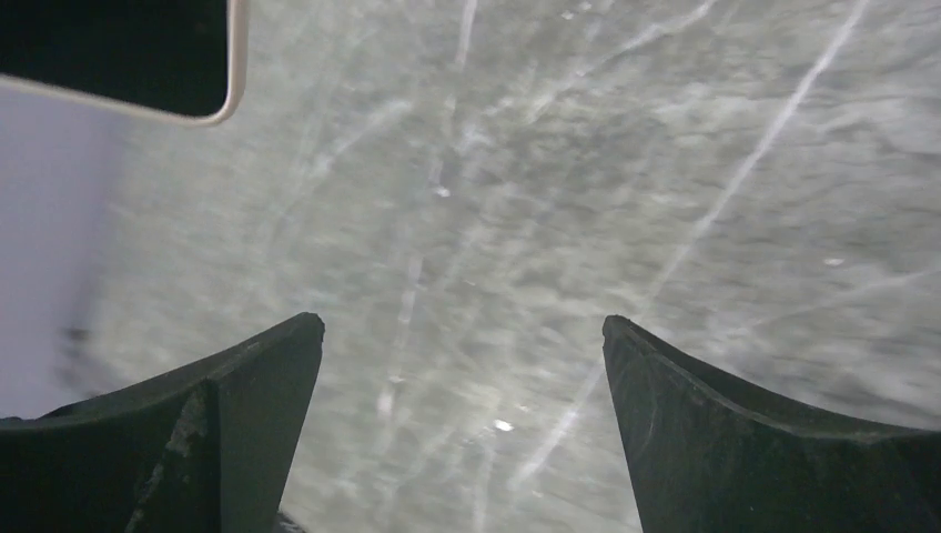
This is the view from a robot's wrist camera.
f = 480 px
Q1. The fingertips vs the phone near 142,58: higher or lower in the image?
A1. Lower

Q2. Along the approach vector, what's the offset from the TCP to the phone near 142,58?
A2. 0.045 meters

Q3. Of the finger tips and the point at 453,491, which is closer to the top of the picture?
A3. The finger tips

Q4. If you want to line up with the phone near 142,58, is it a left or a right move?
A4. Left

